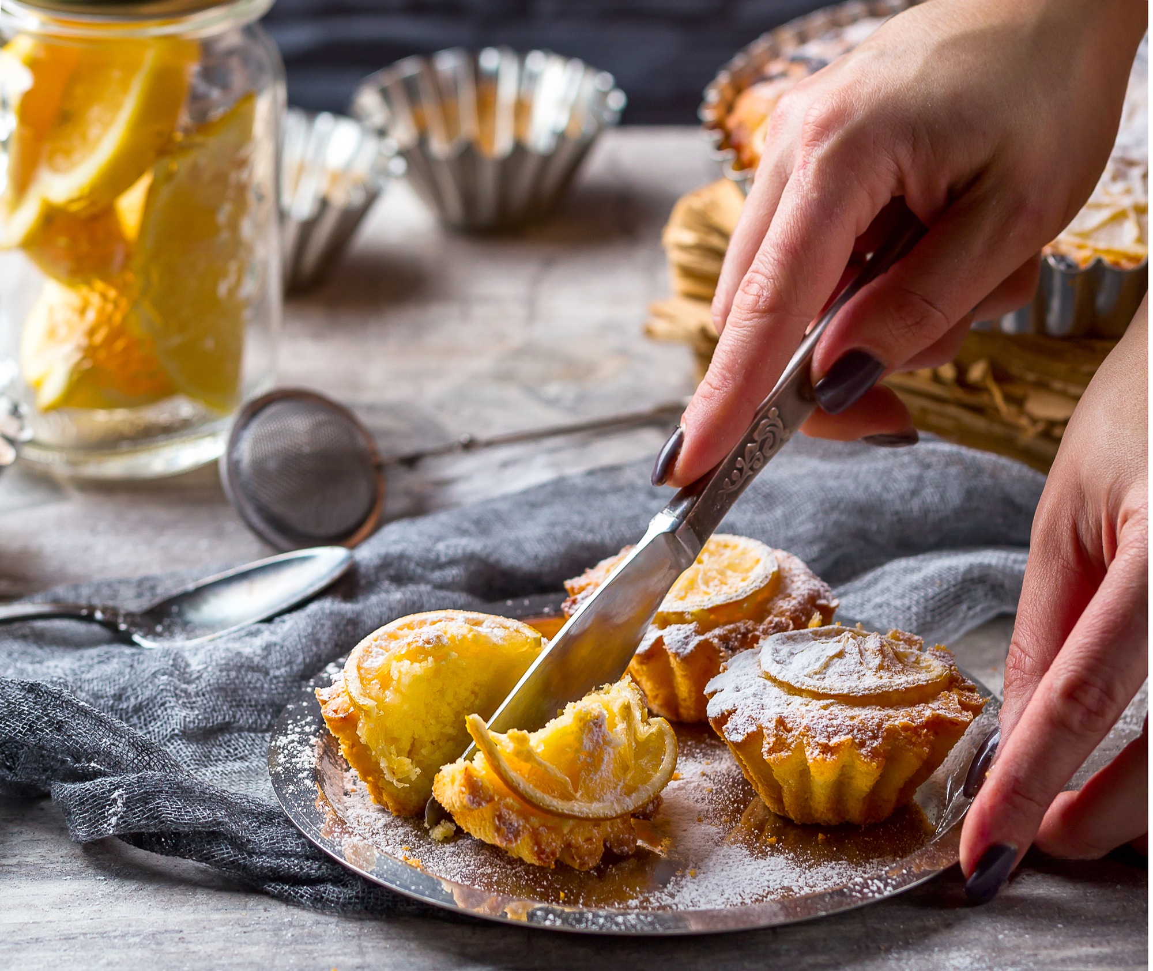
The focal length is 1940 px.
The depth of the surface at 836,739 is 483 mm.
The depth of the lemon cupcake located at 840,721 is 488 mm.
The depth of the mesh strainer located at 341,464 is 688 mm.
